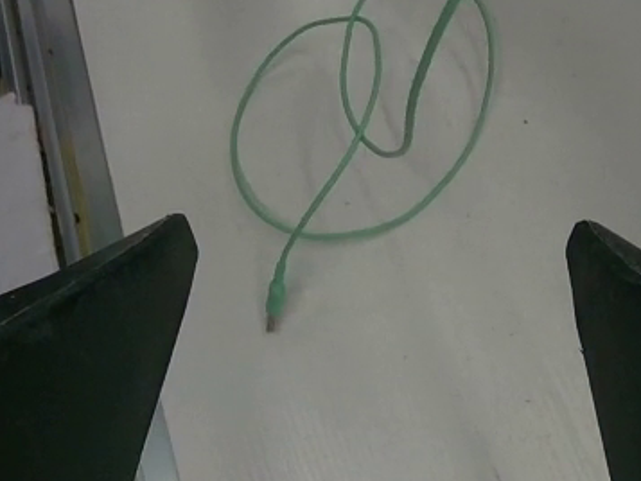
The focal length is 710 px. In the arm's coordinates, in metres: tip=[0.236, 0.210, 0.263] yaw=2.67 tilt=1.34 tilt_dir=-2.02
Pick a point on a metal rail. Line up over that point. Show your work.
Metal rail: at (42, 76)
Going straight down, the gripper lands at: (447, 392)
Offset right in the image ≈ -0.282 m
Offset up in the image ≈ 0.216 m
Image right, in the arm's axes = (cos(yaw), sin(yaw)) = (cos(2.67), sin(2.67)) = (-0.891, 0.454)
Image up, in the arm's axes = (-sin(yaw), cos(yaw)) = (-0.454, -0.891)
Move = offset right × image right + offset up × image up = -0.282 × (-0.891, 0.454) + 0.216 × (-0.454, -0.891) = (0.153, -0.320) m
Target = tip + move = (0.236, 0.210) + (0.153, -0.320) = (0.389, -0.110) m
Length of the move = √(0.153² + (-0.320)²) = 0.355 m
Lined up to begin with (within 0.02 m)? 0.355 ≥ 0.02, so no
